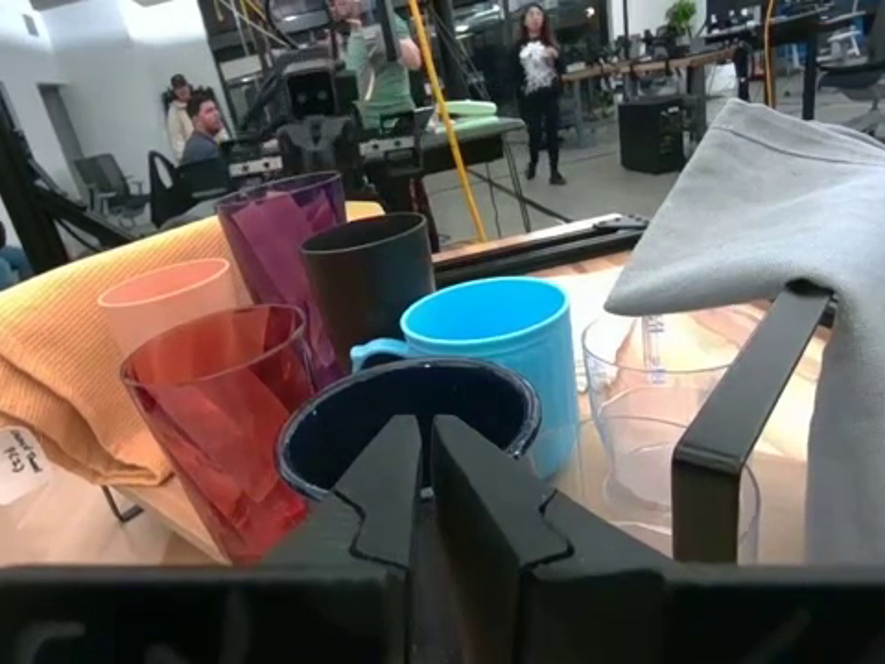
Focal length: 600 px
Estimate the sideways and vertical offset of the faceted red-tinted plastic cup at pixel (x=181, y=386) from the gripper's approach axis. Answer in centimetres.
9.2 cm left; 5.3 cm down

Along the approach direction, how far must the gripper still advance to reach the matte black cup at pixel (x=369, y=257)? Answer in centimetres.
22.5 cm

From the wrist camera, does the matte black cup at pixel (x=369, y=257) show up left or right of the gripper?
Left

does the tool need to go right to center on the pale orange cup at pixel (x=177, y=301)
No

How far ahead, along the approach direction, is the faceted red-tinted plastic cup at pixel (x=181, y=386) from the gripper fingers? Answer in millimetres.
133 mm

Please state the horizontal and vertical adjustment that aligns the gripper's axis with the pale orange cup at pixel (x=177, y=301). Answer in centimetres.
11.6 cm left; 4.0 cm down

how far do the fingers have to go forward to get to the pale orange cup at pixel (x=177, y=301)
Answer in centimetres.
21.1 cm

